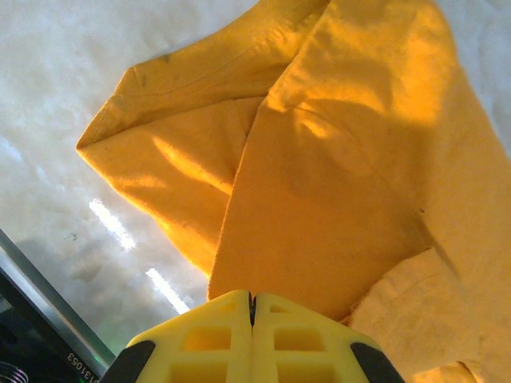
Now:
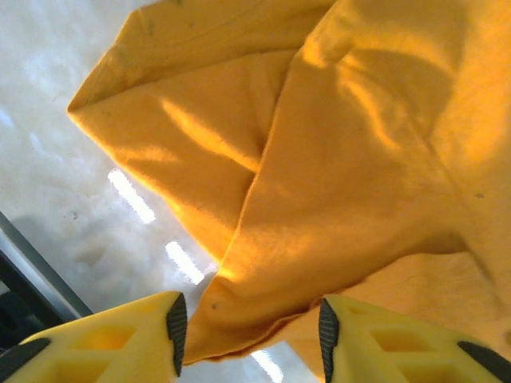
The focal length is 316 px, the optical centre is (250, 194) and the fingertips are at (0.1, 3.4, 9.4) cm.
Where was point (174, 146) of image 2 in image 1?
[163, 175]
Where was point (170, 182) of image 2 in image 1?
[160, 204]
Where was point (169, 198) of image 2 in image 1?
[159, 218]
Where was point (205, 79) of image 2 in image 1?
[189, 120]
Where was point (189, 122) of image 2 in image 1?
[175, 155]
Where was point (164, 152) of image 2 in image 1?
[155, 180]
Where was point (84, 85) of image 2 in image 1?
[89, 127]
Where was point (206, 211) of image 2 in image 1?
[190, 228]
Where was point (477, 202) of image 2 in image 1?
[419, 216]
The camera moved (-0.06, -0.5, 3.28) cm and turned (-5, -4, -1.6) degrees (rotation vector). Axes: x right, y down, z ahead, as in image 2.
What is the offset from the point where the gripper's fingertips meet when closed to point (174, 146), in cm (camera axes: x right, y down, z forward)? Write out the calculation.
Same point in image 1: (163, 175)
Lens distortion: small
Without the rotation = (163, 175) rotated by (5, 4, 1.6) degrees = (187, 146)
Disparity in x = 187 − 174 = 13 px
Pixels from centre = 187 − 250 = -63 px
Depth = (focal length × move right − pixels from centre × move ahead) / disparity = (316 × (-0.06) − (-63) × 3.28) / 13 = (-18.96 − (-206.64)) / 13 = 187.68 / 13 = 14.4 cm
Right of the camera = (x − centre x) × depth / focal length = (174 − 250) × 14.4 / 316 = -3.5 cm
Down from the camera = (y − centre y) × depth / focal length = (146 − 194) × 14.4 / 316 = -2.2 cm
From the fingertips = (right, down, depth) − fingertips = (-3.5, -2.2, 14.4) − (0.1, 3.4, 9.4) = (-3.6, -5.6, 5.0) cm
Between the fingers? no
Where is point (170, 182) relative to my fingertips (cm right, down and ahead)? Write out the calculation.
Same point in image 1: (160, 204)
Lens distortion: small
Without the rotation = (160, 204) rotated by (5, 4, 1.6) degrees = (183, 174)
Disparity in x = 183 − 170 = 13 px
Pixels from centre = 183 − 250 = -67 px
Depth = (focal length × move right − pixels from centre × move ahead) / disparity = (316 × (-0.06) − (-67) × 3.28) / 13 = (-18.96 − (-219.76)) / 13 = 200.8 / 13 = 15.4 cm
Right of the camera = (x − centre x) × depth / focal length = (170 − 250) × 15.4 / 316 = -3.9 cm
Down from the camera = (y − centre y) × depth / focal length = (182 − 194) × 15.4 / 316 = -0.6 cm
From the fingertips = (right, down, depth) − fingertips = (-3.9, -0.6, 15.4) − (0.1, 3.4, 9.4) = (-4.0, -4.0, 6.0) cm
Between the fingers? no
